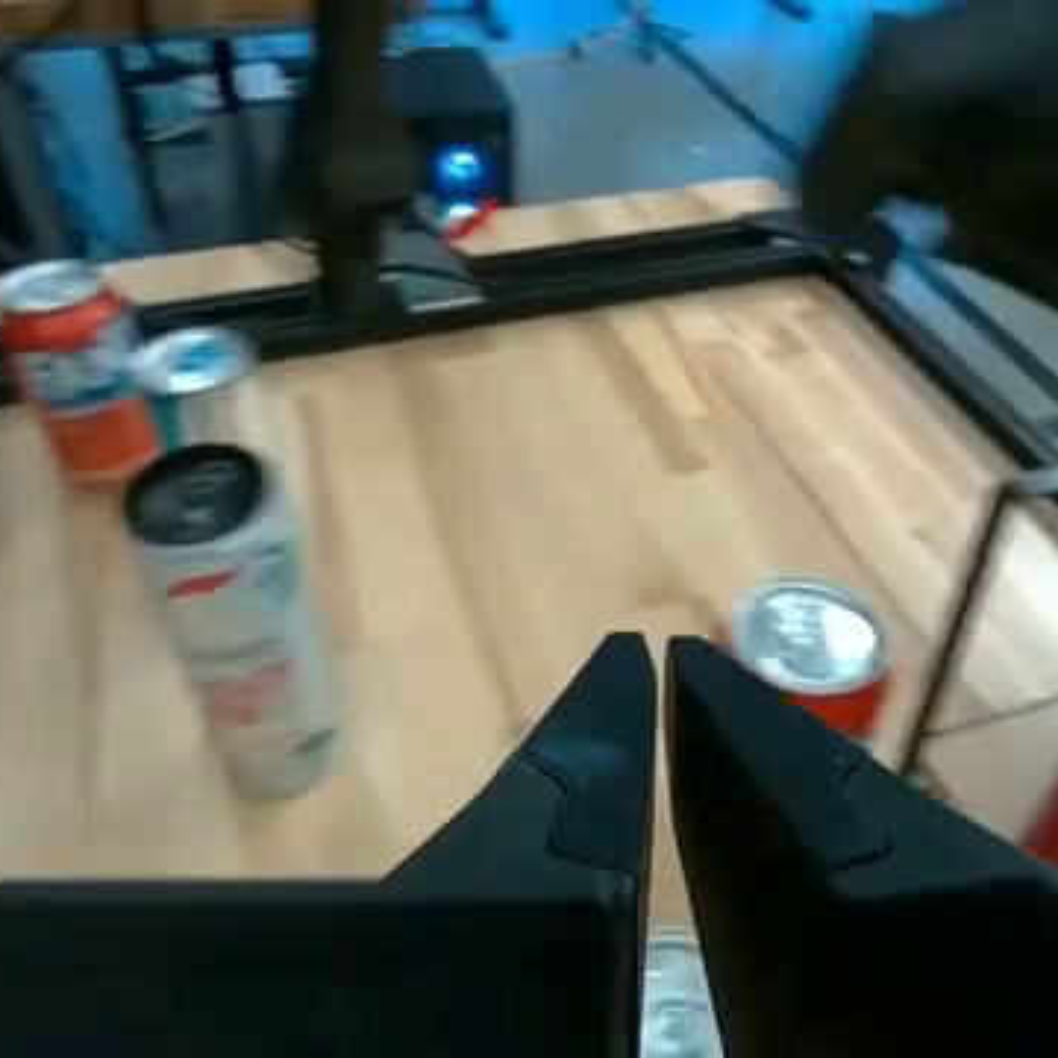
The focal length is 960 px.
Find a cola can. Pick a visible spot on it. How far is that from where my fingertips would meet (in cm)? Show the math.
Where the fingertips would meet: at (677, 684), depth ≈ 10.9 cm
Cola can: at (210, 509), depth ≈ 33.5 cm
Ahead = object depth − fingertip depth = 33.5 − 10.9 = 22.6 cm
Right of the fingertips ≈ -14.2 cm
Down from the fingertips ≈ -2.3 cm
Distance = √(ahead² + right² + down²) = √(22.6² + (-14.2)² + (-2.3)²) = 26.8 cm
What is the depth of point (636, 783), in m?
0.07
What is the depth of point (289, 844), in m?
0.40
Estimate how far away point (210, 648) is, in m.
0.35
